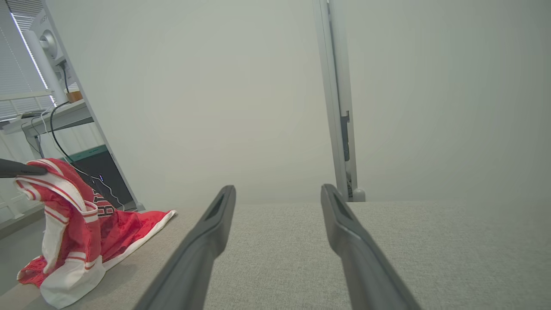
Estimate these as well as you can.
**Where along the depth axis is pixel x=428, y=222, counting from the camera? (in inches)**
About 12.2 in

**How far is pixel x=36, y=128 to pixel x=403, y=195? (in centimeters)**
About 182.8 cm

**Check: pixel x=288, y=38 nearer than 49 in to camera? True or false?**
True

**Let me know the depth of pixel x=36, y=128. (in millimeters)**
About 1126 mm

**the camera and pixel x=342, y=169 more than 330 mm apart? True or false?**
True

